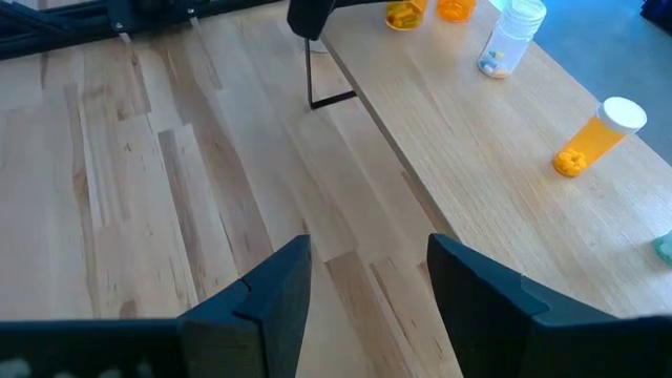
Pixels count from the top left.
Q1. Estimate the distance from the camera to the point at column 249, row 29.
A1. 55.9 cm.

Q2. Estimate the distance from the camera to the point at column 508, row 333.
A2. 6.4 cm.

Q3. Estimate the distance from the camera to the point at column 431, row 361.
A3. 32.7 cm.

